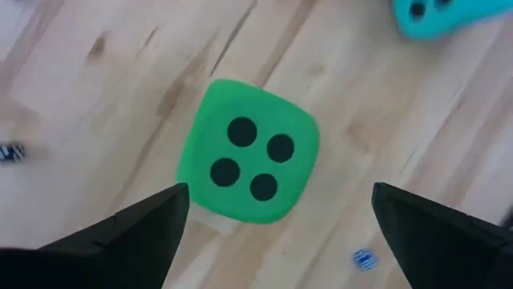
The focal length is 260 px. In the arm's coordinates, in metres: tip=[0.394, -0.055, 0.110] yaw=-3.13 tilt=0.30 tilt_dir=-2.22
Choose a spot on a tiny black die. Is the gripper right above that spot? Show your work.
Tiny black die: at (11, 149)
Where the gripper would land: (262, 170)
Gap right in the image: about -0.176 m
Gap up in the image: about 0.008 m
Image right, in the arm's axes = (cos(yaw), sin(yaw)) = (cos(-3.13), sin(-3.13)) = (-1.000, -0.012)
Image up, in the arm's axes = (-sin(yaw), cos(yaw)) = (0.012, -1.000)
Move = gap right * image right + gap up * image up = -0.176 * (-1.000, -0.012) + 0.008 * (0.012, -1.000) = (0.176, -0.006) m
New position = tip + move = (0.394, -0.055) + (0.176, -0.006) = (0.570, -0.061) m
Length of the move = sqrt(0.176^2 + (-0.006)^2) = 0.176 m
Lined up (within 0.02 m)? 0.176 >= 0.02, so no
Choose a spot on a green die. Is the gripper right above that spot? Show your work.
Green die: at (252, 148)
Where the gripper would land: (262, 170)
Gap right in the image: about -0.006 m
Gap up in the image: about 0.013 m
Image right, in the arm's axes = (cos(yaw), sin(yaw)) = (cos(-3.13), sin(-3.13)) = (-1.000, -0.012)
Image up, in the arm's axes = (-sin(yaw), cos(yaw)) = (0.012, -1.000)
Move = gap right * image right + gap up * image up = -0.006 * (-1.000, -0.012) + 0.013 * (0.012, -1.000) = (0.006, -0.013) m
New position = tip + move = (0.394, -0.055) + (0.006, -0.013) = (0.400, -0.068) m
Length of the move = sqrt(0.006^2 + (-0.013)^2) = 0.014 m
Lined up (within 0.02 m)? 0.014 < 0.02, so yes
